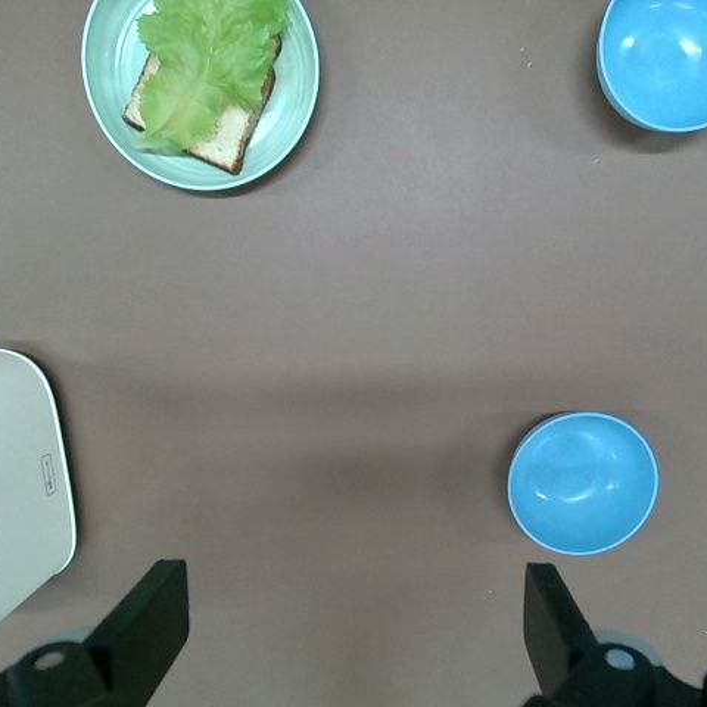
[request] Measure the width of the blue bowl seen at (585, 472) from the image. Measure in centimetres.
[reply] 13.2 cm, roughly.
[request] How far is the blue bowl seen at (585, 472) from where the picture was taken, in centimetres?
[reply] It's 55.1 cm away.
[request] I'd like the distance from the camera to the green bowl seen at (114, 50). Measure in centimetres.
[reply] Close to 48.4 cm.
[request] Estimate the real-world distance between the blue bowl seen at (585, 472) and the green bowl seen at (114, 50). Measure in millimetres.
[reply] Roughly 569 mm.
